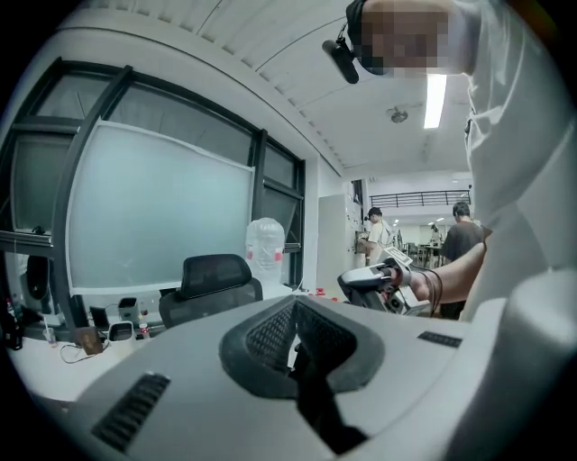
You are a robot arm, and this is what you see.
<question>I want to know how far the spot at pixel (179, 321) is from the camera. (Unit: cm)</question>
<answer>37.8 cm</answer>
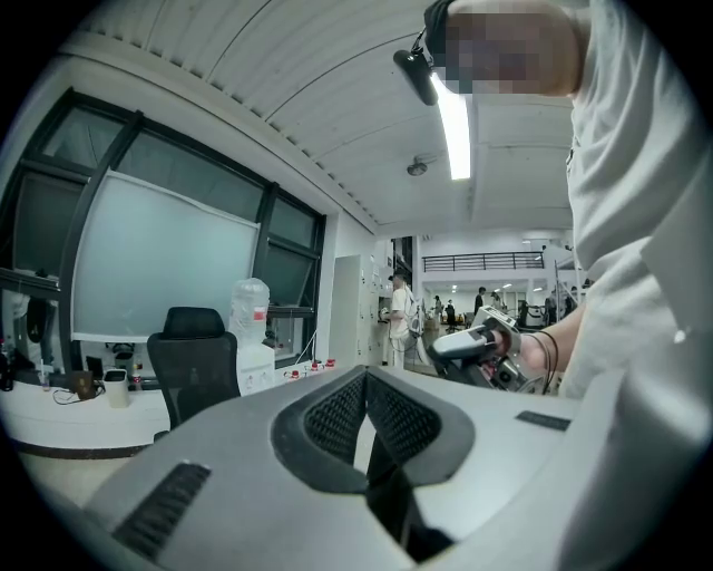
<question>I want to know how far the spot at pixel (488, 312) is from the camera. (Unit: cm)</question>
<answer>24.6 cm</answer>
